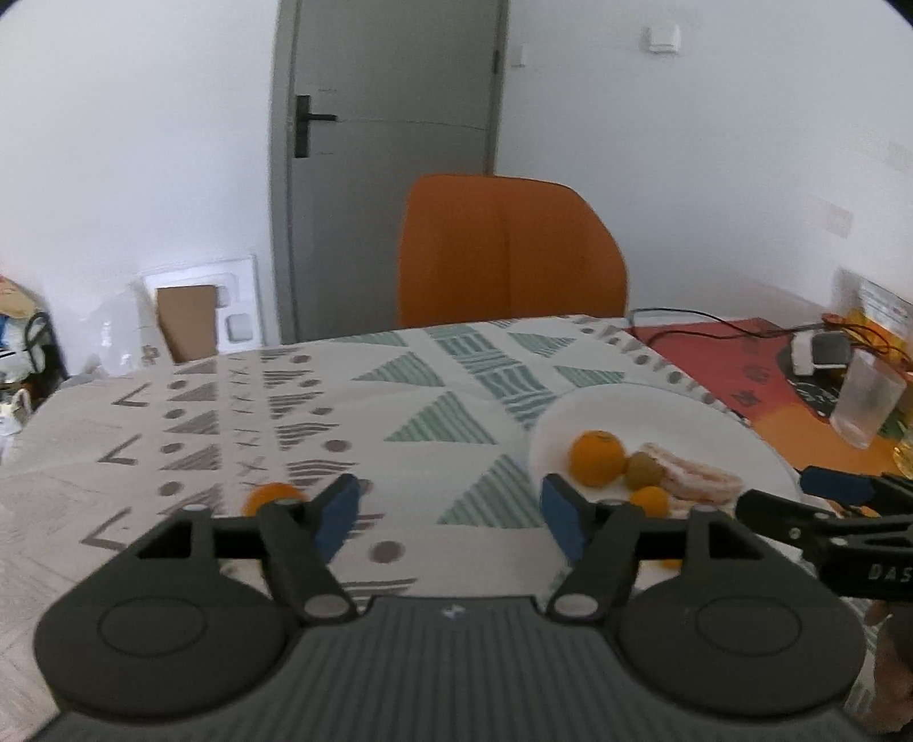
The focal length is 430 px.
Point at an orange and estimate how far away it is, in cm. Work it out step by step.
Position in the image: (597, 459)
Edges: (597, 430), (597, 487)
Apparent span = 487 − 430 = 57 px
Real span ≈ 3.8 cm
Depth = focal length × real span / apparent span = 430 × 3.8 / 57 = 28.7 cm
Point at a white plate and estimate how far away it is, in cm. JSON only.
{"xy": [638, 413], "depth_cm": 31.6}
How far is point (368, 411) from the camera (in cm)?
33.3
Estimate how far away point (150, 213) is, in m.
1.154
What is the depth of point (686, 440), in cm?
30.3
